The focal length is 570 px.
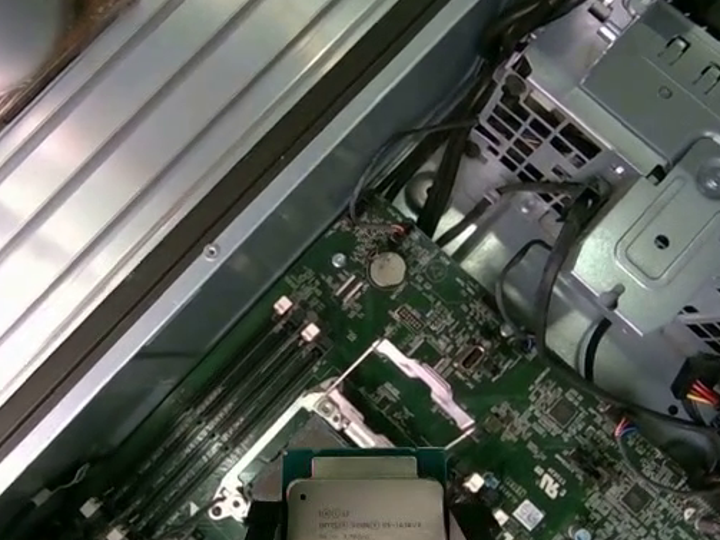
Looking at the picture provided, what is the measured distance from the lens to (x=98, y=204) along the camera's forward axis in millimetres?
350

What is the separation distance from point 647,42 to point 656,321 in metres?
0.121

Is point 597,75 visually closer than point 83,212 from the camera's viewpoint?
Yes

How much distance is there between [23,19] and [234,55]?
4.88 inches

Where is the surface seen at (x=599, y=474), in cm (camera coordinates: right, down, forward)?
(12.4, 10.7, 30.0)

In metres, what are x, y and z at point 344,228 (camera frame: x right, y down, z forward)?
(-0.009, -0.023, 0.324)

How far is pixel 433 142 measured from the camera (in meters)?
0.343

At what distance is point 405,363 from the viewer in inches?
12.31

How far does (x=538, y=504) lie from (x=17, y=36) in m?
0.399

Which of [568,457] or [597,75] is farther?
[568,457]

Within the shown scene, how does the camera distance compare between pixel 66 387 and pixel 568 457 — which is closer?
pixel 66 387

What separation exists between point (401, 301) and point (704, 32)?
186mm

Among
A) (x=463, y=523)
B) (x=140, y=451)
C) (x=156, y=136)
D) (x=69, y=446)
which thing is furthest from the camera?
(x=156, y=136)

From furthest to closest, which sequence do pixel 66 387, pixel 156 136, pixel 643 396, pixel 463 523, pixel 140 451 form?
pixel 156 136
pixel 643 396
pixel 140 451
pixel 66 387
pixel 463 523

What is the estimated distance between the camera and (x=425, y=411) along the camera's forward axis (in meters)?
0.311

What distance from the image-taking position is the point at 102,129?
356 millimetres

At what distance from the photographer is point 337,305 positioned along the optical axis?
12.50 inches

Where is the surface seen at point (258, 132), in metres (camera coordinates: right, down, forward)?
(-0.065, -0.087, 0.359)

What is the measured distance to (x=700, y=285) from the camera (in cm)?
24.2

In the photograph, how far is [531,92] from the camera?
0.848 feet

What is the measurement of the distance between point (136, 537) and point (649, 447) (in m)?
0.279

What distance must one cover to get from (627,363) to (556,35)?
0.186 meters

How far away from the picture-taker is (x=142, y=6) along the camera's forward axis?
366mm
